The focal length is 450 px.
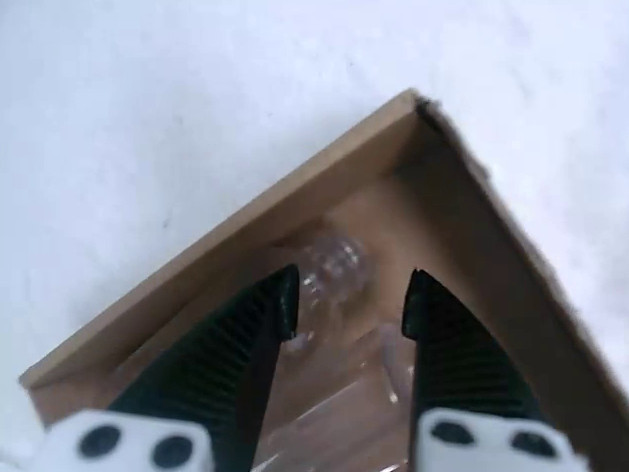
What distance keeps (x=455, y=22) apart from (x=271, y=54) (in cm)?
6.8

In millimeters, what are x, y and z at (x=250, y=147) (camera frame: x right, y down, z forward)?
(-26, -35, 181)

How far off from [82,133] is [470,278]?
183 mm

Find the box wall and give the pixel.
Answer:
[246, 228]

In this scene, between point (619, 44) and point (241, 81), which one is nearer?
point (619, 44)

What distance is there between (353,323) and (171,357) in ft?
0.301

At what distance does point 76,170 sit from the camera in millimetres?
216

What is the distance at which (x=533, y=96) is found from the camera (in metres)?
0.142

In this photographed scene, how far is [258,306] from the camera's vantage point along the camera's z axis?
12.2 centimetres

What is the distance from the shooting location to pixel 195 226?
192 millimetres

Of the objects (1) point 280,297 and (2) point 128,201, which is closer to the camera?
(1) point 280,297

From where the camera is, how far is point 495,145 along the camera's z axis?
148mm

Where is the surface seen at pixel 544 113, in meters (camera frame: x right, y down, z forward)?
(0.072, -0.038, 0.141)

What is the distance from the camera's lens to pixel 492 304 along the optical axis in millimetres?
161

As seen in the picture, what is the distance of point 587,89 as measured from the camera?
13.7 cm

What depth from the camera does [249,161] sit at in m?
0.181

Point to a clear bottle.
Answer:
(334, 266)

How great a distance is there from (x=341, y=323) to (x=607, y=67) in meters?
0.124

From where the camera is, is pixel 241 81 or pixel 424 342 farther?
pixel 241 81
